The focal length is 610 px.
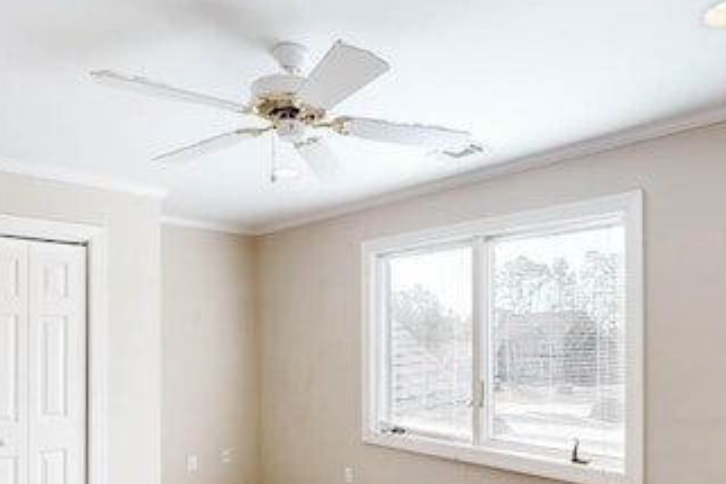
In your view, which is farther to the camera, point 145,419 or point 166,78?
point 145,419

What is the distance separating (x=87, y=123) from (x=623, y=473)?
3.08 m

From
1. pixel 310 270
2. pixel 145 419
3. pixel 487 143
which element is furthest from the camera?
pixel 310 270

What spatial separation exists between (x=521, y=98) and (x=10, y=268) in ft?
9.37

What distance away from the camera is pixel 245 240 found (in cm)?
555

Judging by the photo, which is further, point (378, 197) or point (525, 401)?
point (378, 197)

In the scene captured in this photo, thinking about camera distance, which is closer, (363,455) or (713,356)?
(713,356)

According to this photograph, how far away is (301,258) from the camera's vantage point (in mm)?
5083

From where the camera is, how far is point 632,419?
9.37 feet

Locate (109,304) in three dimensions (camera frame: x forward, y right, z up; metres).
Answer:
(3.85, -1.58, -0.41)

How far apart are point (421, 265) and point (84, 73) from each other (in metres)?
2.45

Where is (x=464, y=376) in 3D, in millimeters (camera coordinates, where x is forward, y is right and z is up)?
(3850, 665, -886)

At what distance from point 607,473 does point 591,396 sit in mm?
411

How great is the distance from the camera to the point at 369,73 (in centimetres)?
176

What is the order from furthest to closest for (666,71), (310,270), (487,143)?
(310,270)
(487,143)
(666,71)

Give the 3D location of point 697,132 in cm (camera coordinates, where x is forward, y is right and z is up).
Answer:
(286, 154, 48)

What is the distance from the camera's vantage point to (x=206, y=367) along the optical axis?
512 cm

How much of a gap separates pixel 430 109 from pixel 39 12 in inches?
58.7

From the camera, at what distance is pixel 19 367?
3431 mm

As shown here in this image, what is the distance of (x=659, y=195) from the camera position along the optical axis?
116 inches

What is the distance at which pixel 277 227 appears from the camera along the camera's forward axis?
5.33 meters

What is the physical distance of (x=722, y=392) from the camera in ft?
8.55

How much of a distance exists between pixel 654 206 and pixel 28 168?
3.38 m
